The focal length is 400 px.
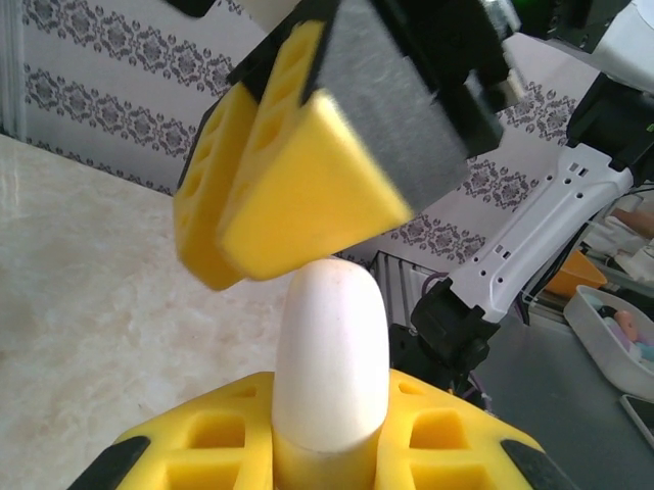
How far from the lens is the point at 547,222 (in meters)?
0.40

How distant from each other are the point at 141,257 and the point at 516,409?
1.823ft

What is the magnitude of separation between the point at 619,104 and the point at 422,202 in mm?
396

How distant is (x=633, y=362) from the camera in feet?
2.11

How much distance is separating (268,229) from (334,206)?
1.5 centimetres

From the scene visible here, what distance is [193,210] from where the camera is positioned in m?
0.11

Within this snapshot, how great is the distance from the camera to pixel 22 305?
41.9 centimetres

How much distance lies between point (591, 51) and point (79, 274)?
1.758ft

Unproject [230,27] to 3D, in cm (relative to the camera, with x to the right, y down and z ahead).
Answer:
(-14.1, -34.9, 62.8)

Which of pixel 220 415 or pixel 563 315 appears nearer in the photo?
pixel 220 415

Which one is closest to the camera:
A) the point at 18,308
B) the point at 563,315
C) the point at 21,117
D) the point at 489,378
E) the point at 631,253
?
the point at 18,308

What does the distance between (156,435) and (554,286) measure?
38.71 inches

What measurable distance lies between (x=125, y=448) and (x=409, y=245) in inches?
29.49

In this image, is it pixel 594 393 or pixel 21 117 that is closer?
pixel 594 393

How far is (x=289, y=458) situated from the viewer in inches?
2.54

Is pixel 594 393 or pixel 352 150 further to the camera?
pixel 594 393

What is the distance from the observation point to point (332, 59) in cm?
8.1

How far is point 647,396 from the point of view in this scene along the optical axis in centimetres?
65.1

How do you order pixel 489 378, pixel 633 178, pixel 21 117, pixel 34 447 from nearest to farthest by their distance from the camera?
pixel 34 447 < pixel 633 178 < pixel 489 378 < pixel 21 117

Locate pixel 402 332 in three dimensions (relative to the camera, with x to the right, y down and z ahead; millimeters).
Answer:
(119, 122, 583)

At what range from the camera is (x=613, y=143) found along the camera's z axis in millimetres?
375

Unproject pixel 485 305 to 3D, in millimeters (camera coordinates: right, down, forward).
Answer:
(175, 61, 422)

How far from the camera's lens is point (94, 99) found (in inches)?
27.84
